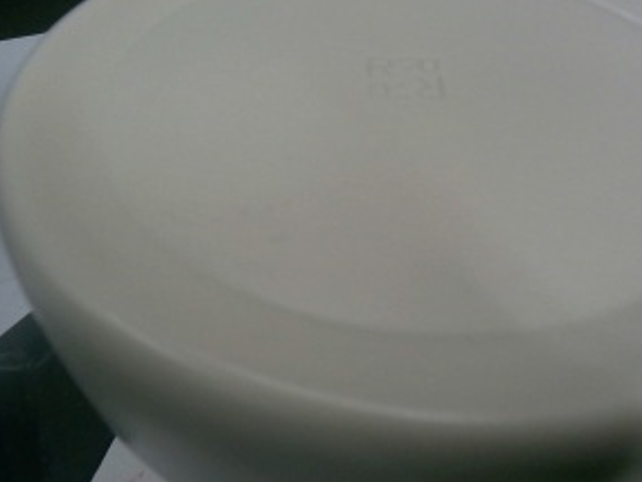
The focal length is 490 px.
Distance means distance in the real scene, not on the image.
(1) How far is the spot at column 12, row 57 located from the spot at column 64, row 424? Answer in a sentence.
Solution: The distance from the spot at column 12, row 57 to the spot at column 64, row 424 is 376 mm.
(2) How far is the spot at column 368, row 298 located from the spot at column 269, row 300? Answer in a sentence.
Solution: The distance from the spot at column 368, row 298 to the spot at column 269, row 300 is 12 mm.
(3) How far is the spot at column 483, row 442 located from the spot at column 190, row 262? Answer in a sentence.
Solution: The distance from the spot at column 483, row 442 to the spot at column 190, row 262 is 41 mm.
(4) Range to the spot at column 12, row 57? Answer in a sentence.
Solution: The distance between the lens and the spot at column 12, row 57 is 356 mm.
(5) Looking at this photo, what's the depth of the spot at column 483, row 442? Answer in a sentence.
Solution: Along the camera's viewing axis, the spot at column 483, row 442 is 52 mm out.
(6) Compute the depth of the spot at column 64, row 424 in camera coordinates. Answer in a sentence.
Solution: The photo places the spot at column 64, row 424 at a depth of 72 mm.
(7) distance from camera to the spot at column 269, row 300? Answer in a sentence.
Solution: The spot at column 269, row 300 sits 61 mm from the camera.
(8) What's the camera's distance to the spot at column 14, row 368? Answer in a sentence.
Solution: The spot at column 14, row 368 lies at roughly 65 mm from the camera.
